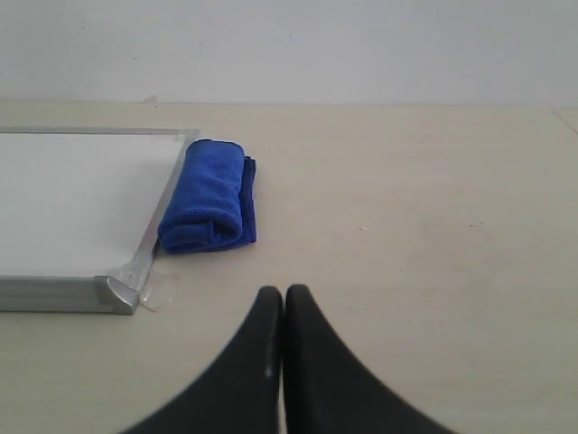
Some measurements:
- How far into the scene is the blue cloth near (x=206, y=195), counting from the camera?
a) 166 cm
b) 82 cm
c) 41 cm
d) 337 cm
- c
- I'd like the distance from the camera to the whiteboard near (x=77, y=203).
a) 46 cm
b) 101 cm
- a
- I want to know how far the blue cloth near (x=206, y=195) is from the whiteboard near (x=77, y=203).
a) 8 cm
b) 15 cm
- b
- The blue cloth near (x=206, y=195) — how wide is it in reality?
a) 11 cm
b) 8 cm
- b
